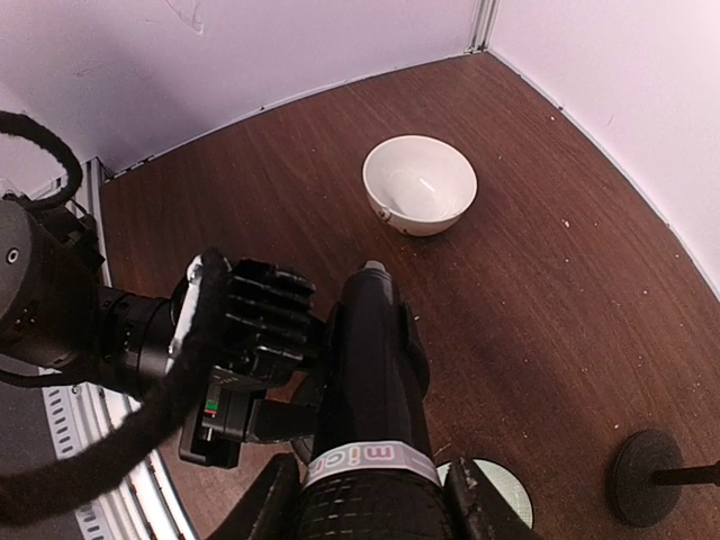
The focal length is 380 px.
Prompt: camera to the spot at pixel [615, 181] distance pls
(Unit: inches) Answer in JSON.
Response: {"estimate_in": 17.6}

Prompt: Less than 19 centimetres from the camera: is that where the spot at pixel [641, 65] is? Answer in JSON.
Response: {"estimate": false}

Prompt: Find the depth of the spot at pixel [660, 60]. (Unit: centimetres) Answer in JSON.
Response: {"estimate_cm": 36.3}

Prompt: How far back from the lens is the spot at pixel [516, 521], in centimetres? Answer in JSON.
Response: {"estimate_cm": 5.8}

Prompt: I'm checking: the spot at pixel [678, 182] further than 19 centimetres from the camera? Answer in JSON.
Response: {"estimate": true}

